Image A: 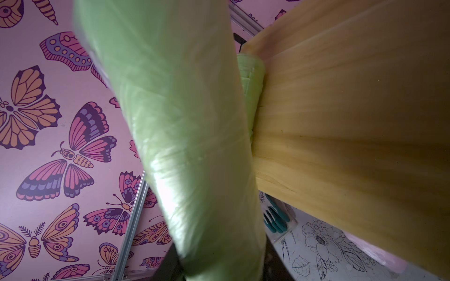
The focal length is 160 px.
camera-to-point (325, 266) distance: 15.1 inches
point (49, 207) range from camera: 18.8 inches
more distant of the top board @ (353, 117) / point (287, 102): point (287, 102)
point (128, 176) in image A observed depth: 21.7 inches
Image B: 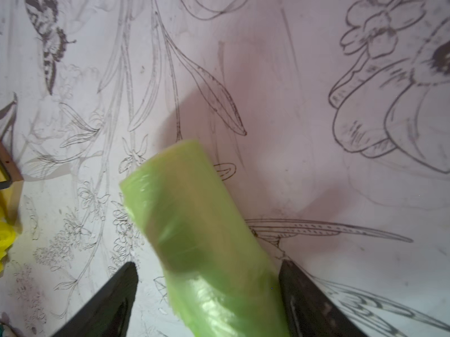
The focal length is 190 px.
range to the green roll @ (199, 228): 3.5 inches
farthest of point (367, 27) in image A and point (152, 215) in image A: point (152, 215) in image A
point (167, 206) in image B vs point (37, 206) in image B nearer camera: point (167, 206) in image B
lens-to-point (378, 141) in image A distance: 3.7 inches
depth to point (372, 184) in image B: 3.8 inches
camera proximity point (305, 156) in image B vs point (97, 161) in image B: point (305, 156) in image B
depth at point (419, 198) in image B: 3.6 inches
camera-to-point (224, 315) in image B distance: 3.4 inches
